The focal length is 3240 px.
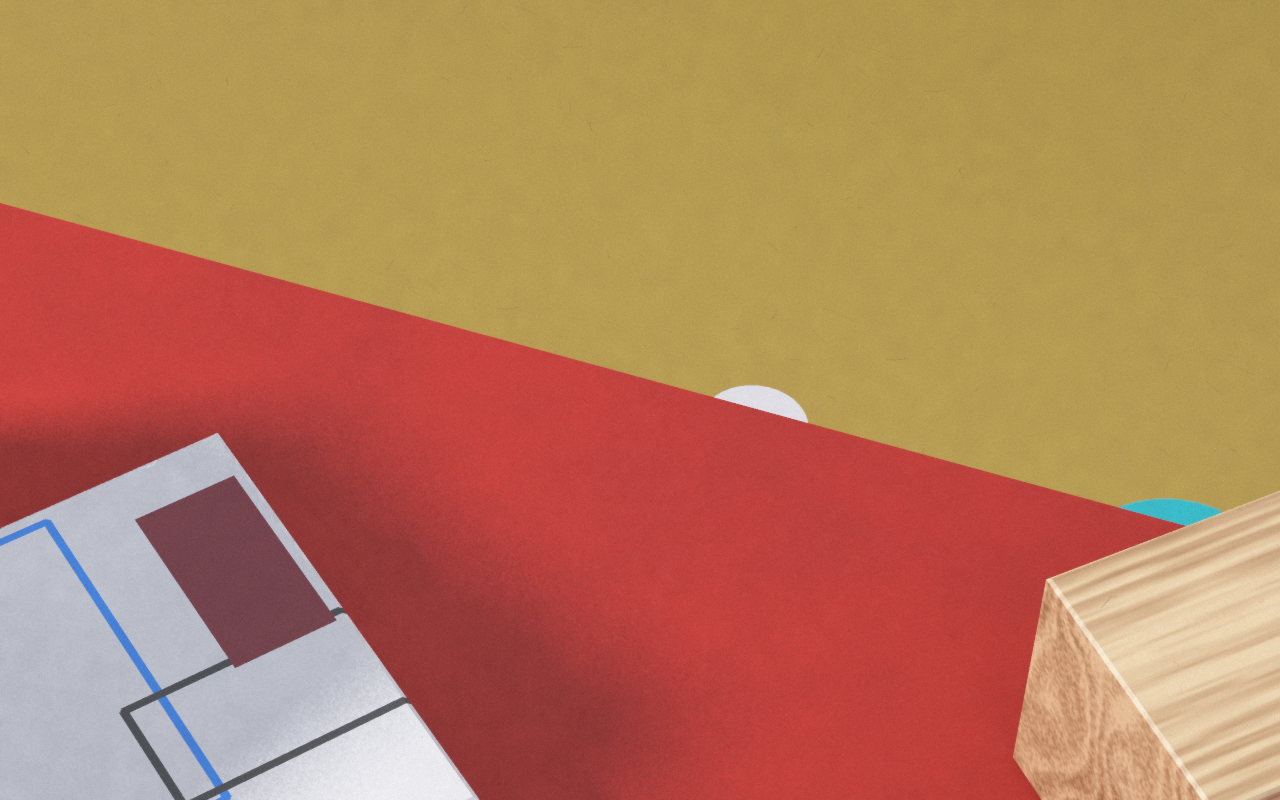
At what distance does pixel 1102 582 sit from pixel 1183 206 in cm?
157.7

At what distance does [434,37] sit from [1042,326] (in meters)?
0.454

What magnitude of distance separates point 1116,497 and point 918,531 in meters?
1.341

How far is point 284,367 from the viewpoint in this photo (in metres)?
0.574

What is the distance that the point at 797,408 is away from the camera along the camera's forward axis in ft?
2.908

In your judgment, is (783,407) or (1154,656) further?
(783,407)

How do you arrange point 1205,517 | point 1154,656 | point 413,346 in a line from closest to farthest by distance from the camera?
point 1154,656 → point 413,346 → point 1205,517

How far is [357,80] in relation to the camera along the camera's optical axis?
6.864 feet

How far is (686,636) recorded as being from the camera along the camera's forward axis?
21.14 inches

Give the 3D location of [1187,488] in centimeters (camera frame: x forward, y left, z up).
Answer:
(187.9, -31.8, -5.1)

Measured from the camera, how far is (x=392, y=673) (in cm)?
53.1

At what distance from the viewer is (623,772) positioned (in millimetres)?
519

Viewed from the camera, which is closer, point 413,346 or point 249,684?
point 249,684

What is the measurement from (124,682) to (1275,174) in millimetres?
1643

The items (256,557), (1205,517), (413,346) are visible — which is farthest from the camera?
(1205,517)

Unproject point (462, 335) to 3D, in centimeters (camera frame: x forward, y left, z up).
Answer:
(58.0, 3.2, 1.2)

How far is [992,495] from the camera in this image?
558mm

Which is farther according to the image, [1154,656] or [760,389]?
[760,389]

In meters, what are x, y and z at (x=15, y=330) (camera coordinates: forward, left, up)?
(0.579, 0.112, 0.012)

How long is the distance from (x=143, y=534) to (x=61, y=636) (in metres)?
0.023

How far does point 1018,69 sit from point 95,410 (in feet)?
5.243

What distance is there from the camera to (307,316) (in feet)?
1.912

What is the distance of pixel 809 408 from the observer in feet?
6.279
